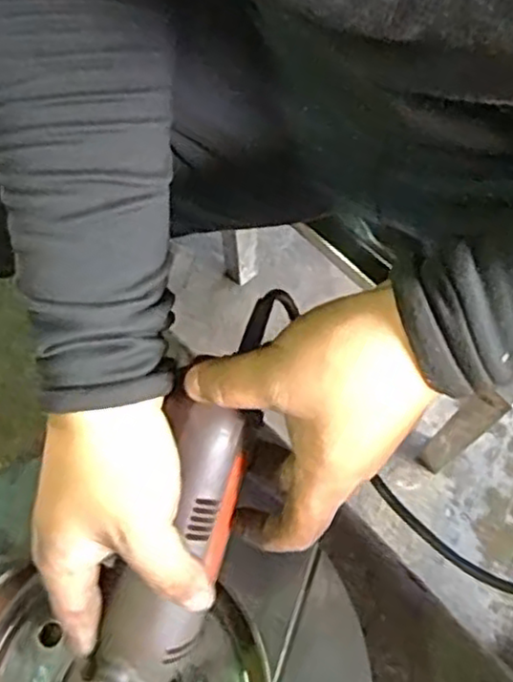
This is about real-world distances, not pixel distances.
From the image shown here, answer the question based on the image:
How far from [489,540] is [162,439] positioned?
1.456 feet

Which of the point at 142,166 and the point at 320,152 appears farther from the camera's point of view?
the point at 320,152

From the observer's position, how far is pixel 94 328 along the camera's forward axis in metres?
0.277

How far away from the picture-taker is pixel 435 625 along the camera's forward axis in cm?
40.2

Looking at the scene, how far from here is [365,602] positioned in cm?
39.6

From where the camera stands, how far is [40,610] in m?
0.393

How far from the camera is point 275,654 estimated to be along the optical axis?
1.136ft

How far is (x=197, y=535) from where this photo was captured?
0.309 meters

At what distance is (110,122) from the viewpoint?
0.911 ft

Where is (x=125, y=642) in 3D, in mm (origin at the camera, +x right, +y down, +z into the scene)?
(-58, 133, 313)

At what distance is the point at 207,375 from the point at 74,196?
0.287 ft

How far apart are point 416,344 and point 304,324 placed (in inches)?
1.68

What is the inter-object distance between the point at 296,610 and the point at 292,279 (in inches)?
17.58

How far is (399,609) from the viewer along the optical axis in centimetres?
39.8

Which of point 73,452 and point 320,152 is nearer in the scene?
point 73,452

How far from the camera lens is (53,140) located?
0.896 feet

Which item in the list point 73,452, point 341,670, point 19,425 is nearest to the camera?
point 73,452

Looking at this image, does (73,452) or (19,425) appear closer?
(73,452)

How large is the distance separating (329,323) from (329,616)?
6.93 inches

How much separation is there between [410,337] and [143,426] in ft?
0.381

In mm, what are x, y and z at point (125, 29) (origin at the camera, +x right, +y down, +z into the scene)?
(-52, -123, 276)

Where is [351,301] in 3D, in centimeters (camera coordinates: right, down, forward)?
(3.5, -1.4, 25.8)

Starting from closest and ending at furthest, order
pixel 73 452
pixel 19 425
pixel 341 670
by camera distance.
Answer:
1. pixel 73 452
2. pixel 341 670
3. pixel 19 425
